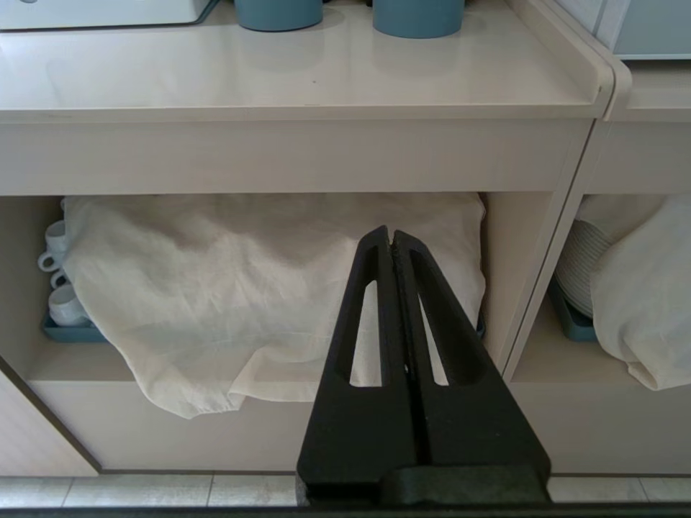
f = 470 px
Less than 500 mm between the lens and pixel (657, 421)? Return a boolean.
False
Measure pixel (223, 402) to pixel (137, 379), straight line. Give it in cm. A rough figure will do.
15
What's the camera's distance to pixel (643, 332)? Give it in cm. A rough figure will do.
78
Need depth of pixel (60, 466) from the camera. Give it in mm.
1013
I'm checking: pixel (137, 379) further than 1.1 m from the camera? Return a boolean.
False
